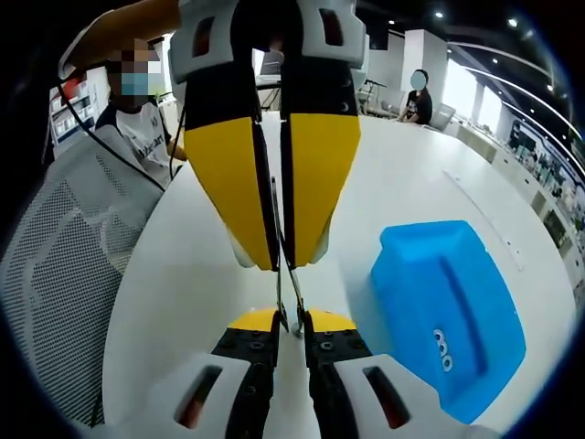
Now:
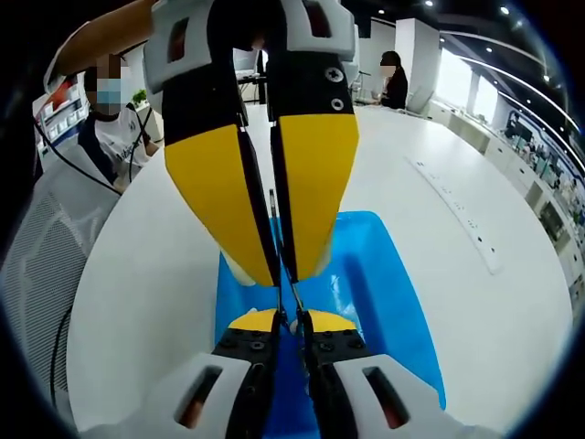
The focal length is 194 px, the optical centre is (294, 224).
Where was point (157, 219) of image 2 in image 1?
hidden
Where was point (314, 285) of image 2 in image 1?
[427, 282]
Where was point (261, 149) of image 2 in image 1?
hidden
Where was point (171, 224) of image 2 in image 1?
hidden
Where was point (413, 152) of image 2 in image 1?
[449, 167]
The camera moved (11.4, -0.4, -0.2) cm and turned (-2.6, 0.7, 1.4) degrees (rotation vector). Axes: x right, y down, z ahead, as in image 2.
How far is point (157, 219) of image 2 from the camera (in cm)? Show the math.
Match in image 1: hidden, so can't triangulate
Estimated depth ≈ 21.5 cm
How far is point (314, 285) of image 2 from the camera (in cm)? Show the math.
Match in image 1: (427, 282)
Lens distortion: too large to triangulate
Estimated depth ≈ 15.9 cm
